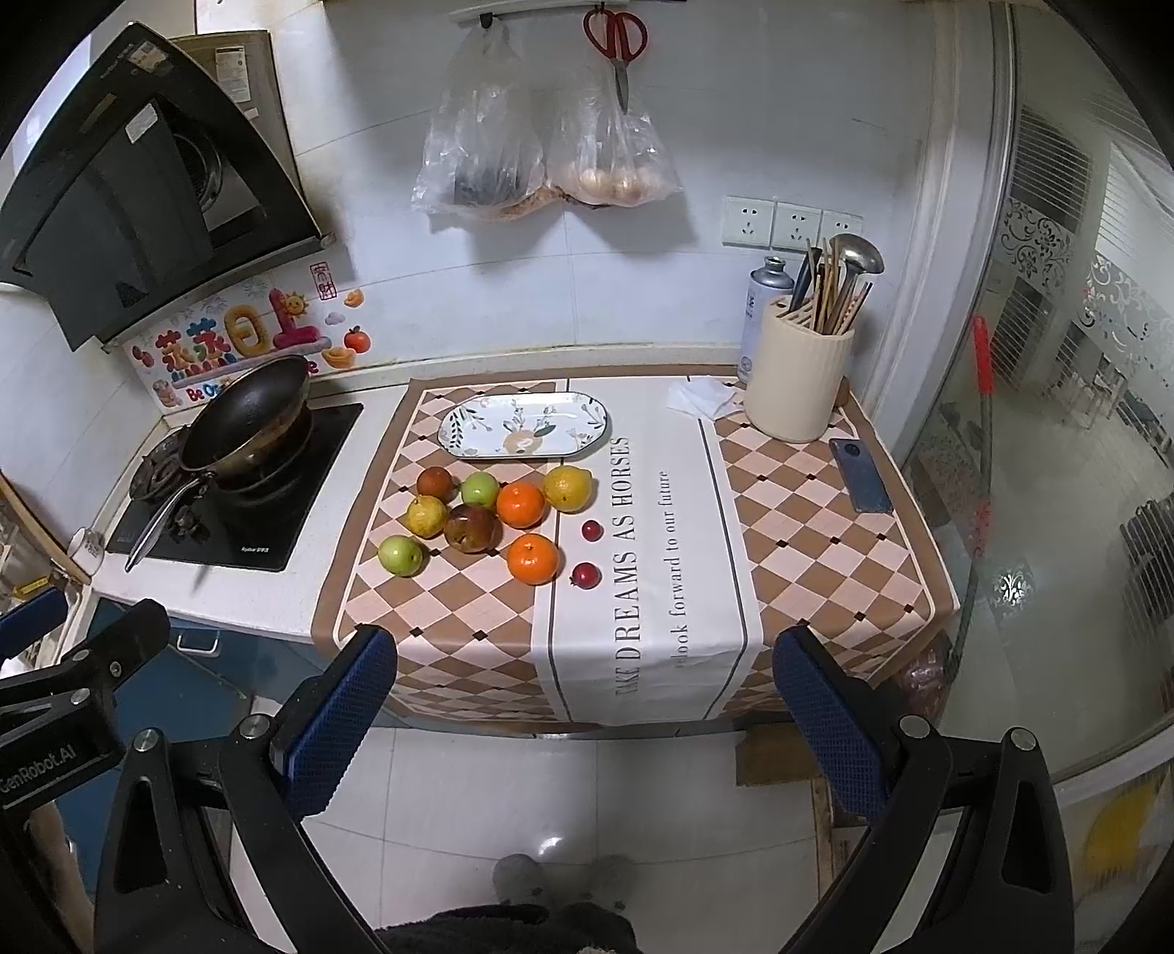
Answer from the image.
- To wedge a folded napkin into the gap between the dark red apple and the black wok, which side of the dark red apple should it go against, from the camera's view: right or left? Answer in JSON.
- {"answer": "left"}
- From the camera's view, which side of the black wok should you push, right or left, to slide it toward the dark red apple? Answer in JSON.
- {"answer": "left"}
